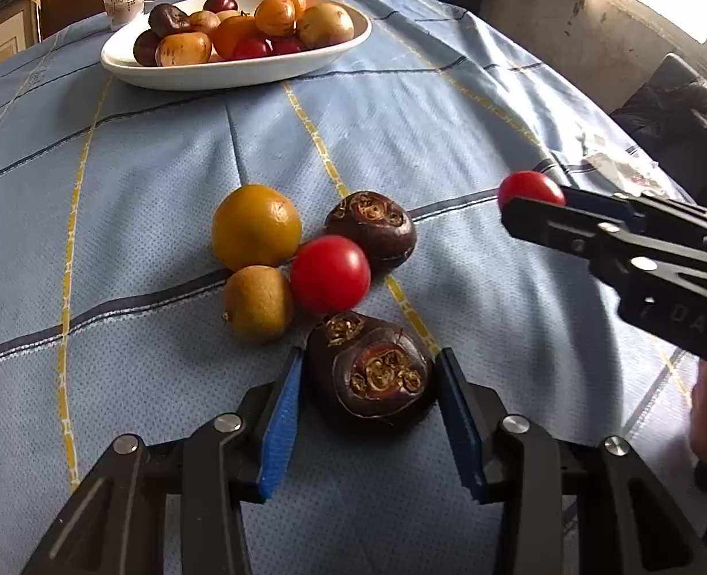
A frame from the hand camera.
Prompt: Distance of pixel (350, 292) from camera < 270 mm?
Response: Yes

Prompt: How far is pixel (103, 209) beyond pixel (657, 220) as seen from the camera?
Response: 40 mm

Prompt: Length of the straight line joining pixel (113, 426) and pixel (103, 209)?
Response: 118 mm

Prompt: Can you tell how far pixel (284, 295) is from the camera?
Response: 127 mm

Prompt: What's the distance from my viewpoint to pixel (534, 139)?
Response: 220 mm

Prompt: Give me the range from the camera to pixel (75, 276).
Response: 135 mm

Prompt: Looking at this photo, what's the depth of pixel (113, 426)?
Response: 107 mm

